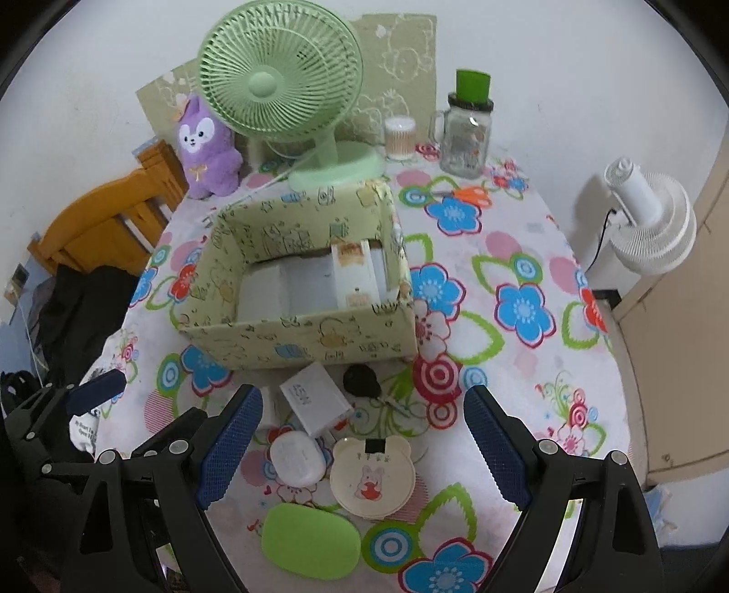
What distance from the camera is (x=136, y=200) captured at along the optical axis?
0.496m

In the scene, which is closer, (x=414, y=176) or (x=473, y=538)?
(x=473, y=538)

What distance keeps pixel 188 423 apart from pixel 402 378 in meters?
0.196

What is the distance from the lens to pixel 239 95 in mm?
232

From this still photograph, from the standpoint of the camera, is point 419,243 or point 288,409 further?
point 419,243

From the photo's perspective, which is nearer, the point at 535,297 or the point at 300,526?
the point at 300,526

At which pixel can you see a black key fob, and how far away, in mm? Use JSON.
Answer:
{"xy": [361, 381], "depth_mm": 263}

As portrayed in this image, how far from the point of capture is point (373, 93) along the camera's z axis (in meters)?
0.402

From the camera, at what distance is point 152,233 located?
1.983 ft

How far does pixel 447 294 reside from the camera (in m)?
0.304

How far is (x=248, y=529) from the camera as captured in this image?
196mm

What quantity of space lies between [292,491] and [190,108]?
620mm

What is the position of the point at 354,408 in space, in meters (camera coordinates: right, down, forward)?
(-0.008, 0.091, 0.254)

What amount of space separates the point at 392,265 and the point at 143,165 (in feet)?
2.004

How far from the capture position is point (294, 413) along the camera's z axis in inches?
10.10

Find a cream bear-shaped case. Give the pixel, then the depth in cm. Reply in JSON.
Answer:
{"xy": [372, 477], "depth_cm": 21.1}

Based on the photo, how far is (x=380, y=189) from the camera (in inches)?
10.38

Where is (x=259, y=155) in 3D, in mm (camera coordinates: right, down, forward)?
(-221, -335, 504)

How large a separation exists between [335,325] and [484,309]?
18.1cm
